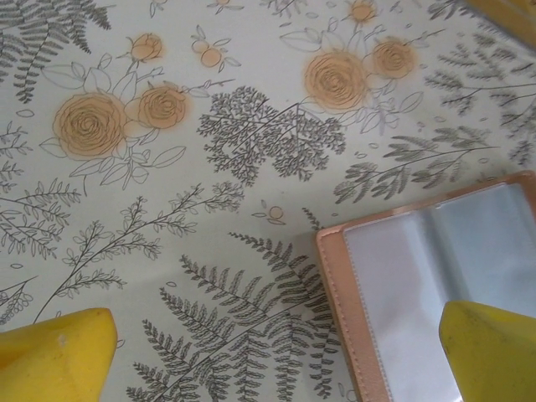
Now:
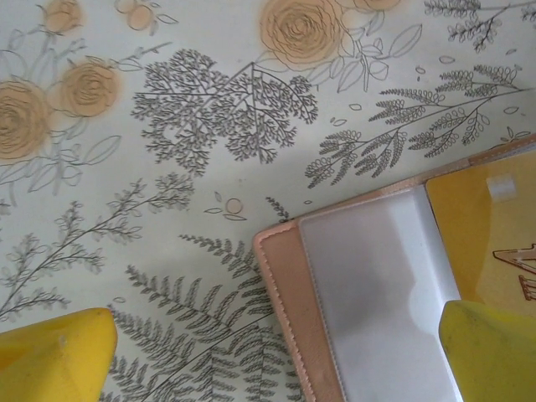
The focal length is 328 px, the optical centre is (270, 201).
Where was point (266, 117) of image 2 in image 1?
[306, 146]
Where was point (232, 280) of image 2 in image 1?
[270, 273]
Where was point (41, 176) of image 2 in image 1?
[112, 172]
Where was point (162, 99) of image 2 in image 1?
[223, 122]
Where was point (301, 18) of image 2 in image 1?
[336, 76]
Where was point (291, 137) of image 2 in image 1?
[324, 163]
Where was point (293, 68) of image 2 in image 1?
[328, 111]
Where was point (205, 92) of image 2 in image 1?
[259, 121]
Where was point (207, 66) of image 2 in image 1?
[262, 101]
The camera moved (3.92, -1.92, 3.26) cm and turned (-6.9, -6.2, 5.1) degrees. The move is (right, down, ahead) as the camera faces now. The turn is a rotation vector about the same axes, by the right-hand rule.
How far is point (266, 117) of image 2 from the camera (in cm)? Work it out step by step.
Same point in image 1: (306, 146)
Lens distortion: small
Corrected for the turn = (306, 146) rotated by (6.9, 6.2, -5.1) degrees = (337, 98)
Shift in x = 337 − 266 = 71 px
Pixels from centre = 337 − 270 = 67 px
Depth = (focal length × move right − pixels from centre × move ahead) / shift = (328 × 3.92 − 67 × 3.26) / 71 = (1285.76 − 218.42) / 71 = 1067.34 / 71 = 15.0 cm
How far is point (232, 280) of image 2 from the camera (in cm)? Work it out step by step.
Same point in image 1: (270, 273)
Lens distortion: small
Corrected for the turn = (270, 273) rotated by (6.9, 6.2, -5.1) degrees = (310, 231)
Shift in x = 310 − 232 = 78 px
Pixels from centre = 310 − 270 = 40 px
Depth = (focal length × move right − pixels from centre × move ahead) / shift = (328 × 3.92 − 40 × 3.26) / 78 = (1285.76 − 130.4) / 78 = 1155.36 / 78 = 14.8 cm
